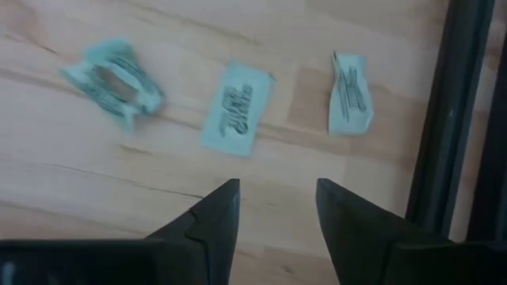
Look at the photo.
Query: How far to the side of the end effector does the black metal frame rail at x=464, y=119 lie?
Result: 14.4 centimetres right
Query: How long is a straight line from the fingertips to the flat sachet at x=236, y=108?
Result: 8.9 centimetres
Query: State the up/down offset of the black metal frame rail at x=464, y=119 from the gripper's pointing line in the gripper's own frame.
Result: 0.7 centimetres up
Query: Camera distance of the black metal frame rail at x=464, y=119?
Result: 18.8 centimetres
